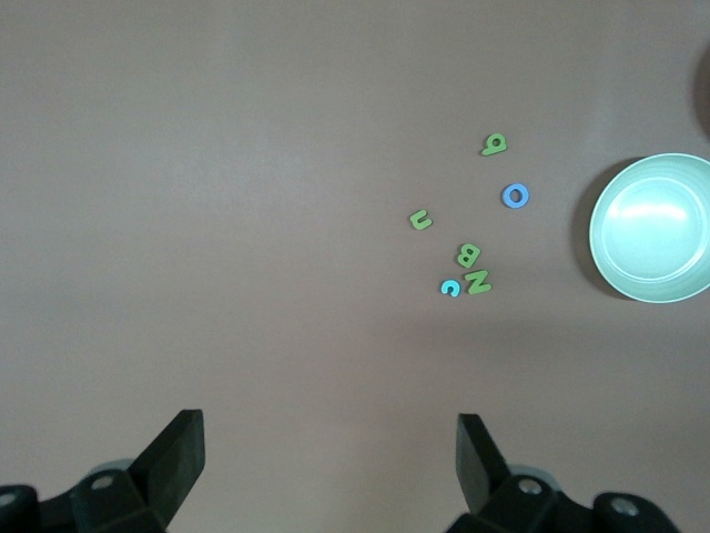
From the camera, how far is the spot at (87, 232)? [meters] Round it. The z-distance from the camera to the spot at (87, 232) is 0.62 meters.
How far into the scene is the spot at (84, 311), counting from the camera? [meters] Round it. Along the camera's viewing axis, the spot at (84, 311) is 0.64 meters out.
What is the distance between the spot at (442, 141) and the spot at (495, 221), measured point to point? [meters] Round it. In the real scene, the spot at (442, 141) and the spot at (495, 221) are separated by 0.13 meters, point to point.
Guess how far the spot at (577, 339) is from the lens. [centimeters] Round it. The z-distance from the camera to the spot at (577, 339) is 62 centimeters.
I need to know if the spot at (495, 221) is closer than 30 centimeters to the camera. no
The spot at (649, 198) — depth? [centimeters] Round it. The distance from the camera to the spot at (649, 198) is 58 centimeters.
